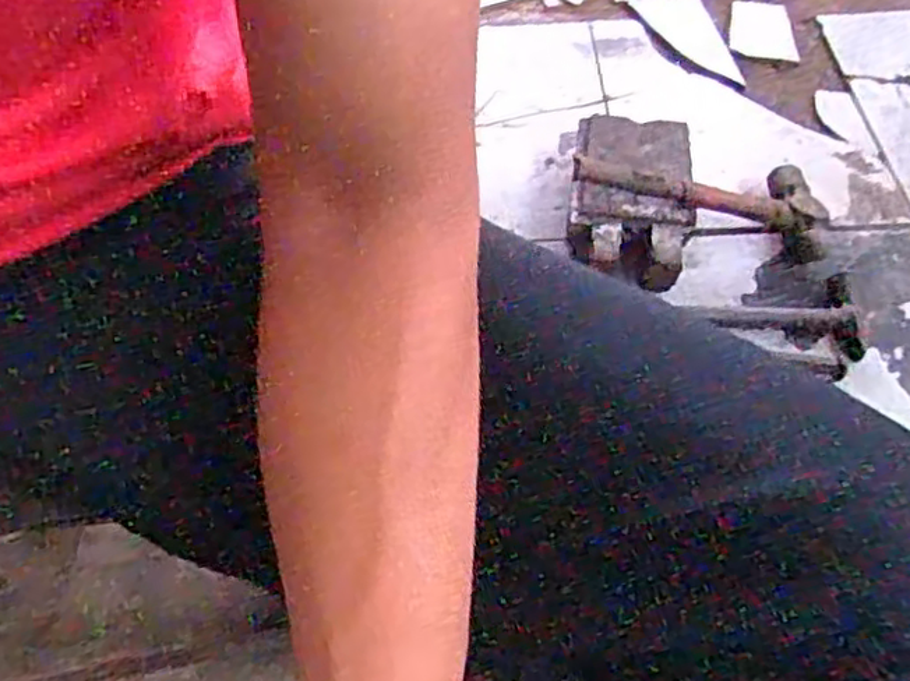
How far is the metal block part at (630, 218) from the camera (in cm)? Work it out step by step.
Edge pixels: (652, 121), (653, 292)
True size ~ 18.3 cm
Size in the image = sqrt((653 - 652)**2 + (292 - 121)**2) = 171 px
Focal length ~ 830 px
Distance = focal length * true size / size in the image = 830 * 18.3 / 171 = 88.8 cm
